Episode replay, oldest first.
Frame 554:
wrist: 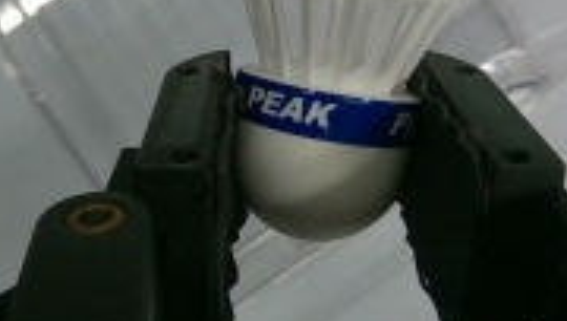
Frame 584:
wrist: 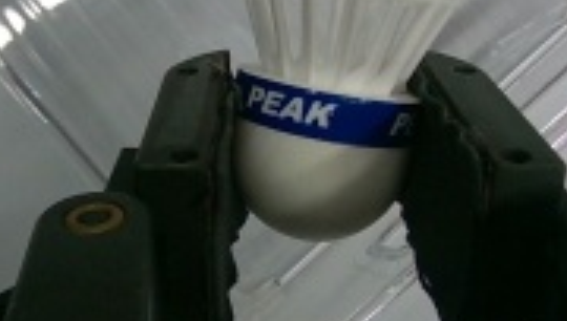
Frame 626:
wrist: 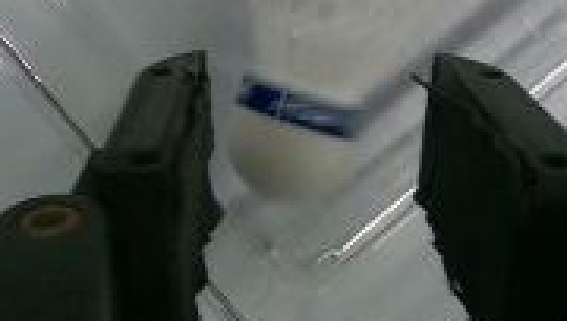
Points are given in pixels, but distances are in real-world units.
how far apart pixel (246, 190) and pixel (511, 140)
10.7 cm
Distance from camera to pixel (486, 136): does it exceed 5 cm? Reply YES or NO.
YES
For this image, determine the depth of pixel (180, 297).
8.3 cm
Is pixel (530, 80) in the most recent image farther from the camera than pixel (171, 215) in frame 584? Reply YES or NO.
YES
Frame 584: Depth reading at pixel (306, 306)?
20.5 cm
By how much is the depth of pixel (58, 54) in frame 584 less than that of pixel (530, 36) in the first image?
6.3 cm
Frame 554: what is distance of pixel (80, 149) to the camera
24.6 cm
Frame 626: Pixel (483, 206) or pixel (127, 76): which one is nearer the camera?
Pixel (483, 206)
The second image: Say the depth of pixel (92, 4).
20.1 cm
